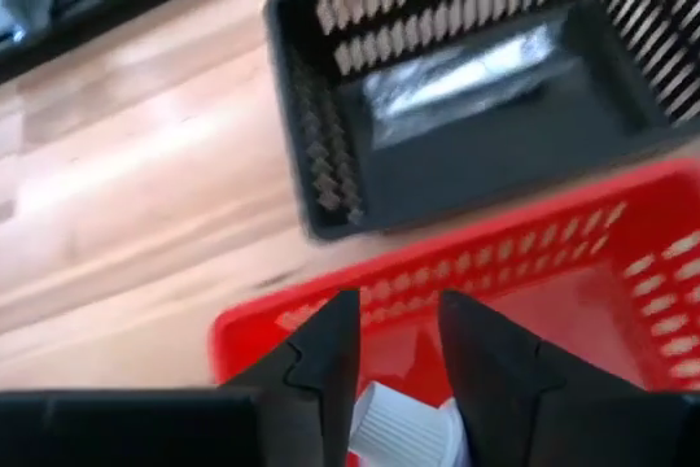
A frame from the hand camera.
Which side of centre, right or left, is the only one the part of the red basket at column 620, row 286 is absent from?
Left
Would tapping the red basket at column 620, row 286 from the right move it closer to the middle of the image?
Yes
